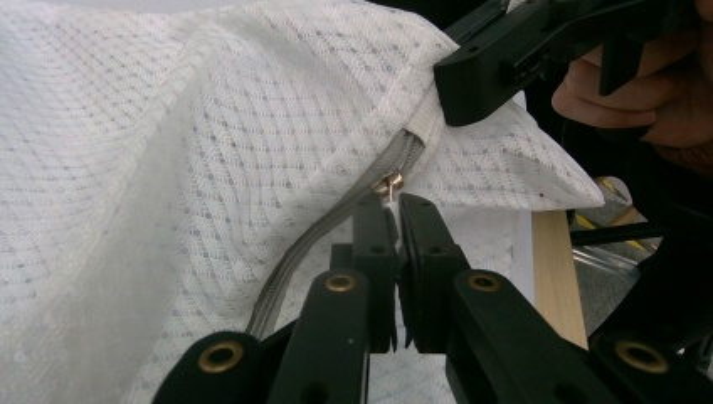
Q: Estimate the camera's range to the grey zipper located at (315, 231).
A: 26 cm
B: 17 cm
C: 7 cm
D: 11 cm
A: D
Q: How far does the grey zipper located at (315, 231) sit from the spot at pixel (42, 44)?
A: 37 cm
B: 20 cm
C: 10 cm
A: B
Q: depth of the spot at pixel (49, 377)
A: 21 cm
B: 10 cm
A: B
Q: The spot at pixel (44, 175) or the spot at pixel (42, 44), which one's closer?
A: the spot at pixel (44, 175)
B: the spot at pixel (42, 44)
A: A
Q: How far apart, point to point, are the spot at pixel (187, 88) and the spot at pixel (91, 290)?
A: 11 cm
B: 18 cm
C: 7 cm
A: C
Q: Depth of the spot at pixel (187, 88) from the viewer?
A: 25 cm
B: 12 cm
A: B
